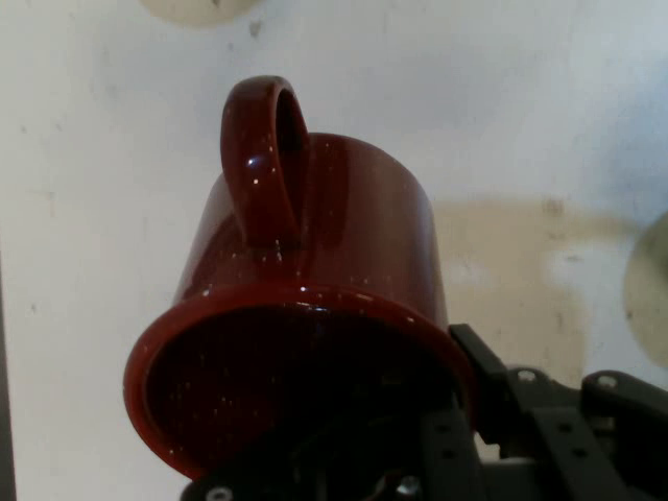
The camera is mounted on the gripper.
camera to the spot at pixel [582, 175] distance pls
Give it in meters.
0.295 meters

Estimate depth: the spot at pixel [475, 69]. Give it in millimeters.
302 millimeters

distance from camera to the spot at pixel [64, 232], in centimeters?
39.2 centimeters

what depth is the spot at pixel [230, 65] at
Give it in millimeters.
345 millimeters

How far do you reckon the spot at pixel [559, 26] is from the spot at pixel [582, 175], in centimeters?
6.8 centimeters

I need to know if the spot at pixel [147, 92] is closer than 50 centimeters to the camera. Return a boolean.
true

